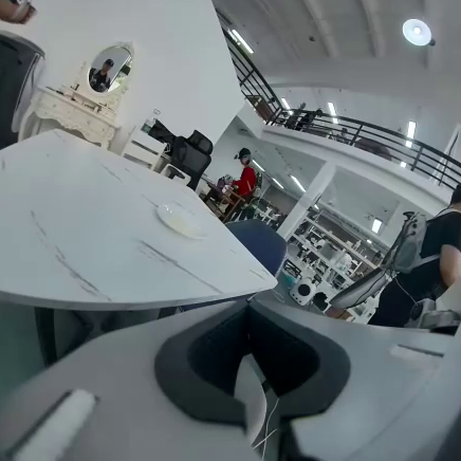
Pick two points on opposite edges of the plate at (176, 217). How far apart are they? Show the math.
Physical size ≈ 15.0 cm
Edges: (159, 206), (206, 237)
Size in pixels = sqrt((206 - 159)^2 + (237 - 206)^2) = 56 px
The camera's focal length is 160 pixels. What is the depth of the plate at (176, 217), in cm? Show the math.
Depth = focal length * physical size / size in pixels = 160 * 15.0 / 56 = 42.9 cm
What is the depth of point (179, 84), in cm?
143.9
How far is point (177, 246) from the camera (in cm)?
28.8
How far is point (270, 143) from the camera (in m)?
4.01
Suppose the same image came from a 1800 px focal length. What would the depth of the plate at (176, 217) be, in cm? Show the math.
Depth = focal length * physical size / size in pixels = 1800 * 15.0 / 56 = 482.1 cm
